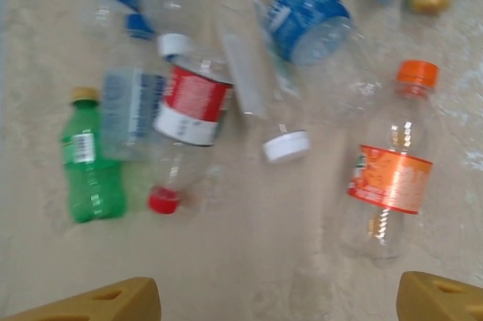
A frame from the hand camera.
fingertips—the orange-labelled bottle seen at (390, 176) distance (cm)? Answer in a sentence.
From the end effector fingertips to the orange-labelled bottle seen at (390, 176) it is 18.2 centimetres.
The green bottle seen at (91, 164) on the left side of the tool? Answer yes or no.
yes
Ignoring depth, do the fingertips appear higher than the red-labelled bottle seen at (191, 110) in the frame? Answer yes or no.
No.
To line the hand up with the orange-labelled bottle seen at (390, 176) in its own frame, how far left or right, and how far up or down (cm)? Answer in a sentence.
The sideways and vertical offset from the gripper's axis to the orange-labelled bottle seen at (390, 176) is 8.4 centimetres right and 4.9 centimetres down.
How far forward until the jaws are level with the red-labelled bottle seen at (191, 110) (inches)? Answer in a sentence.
The gripper's remaining advance to be level with the red-labelled bottle seen at (191, 110) is 9.4 inches.
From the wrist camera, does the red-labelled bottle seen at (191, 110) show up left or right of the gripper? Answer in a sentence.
To bring the tool in line with the red-labelled bottle seen at (191, 110), nudge it left.
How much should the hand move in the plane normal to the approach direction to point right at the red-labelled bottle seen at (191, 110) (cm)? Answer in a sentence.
In the gripper frame, pointing the fingers straight at the red-labelled bottle seen at (191, 110) calls for a shift of 7.7 centimetres left and 2.6 centimetres down.
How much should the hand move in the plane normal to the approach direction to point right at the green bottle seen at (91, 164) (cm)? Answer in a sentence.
The alignment correction needed for the green bottle seen at (91, 164) in gripper coordinates is 20.4 centimetres left and 10.0 centimetres down.
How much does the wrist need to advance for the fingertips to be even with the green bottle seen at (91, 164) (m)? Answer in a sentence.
The gripper's remaining advance to be level with the green bottle seen at (91, 164) is 0.274 metres.
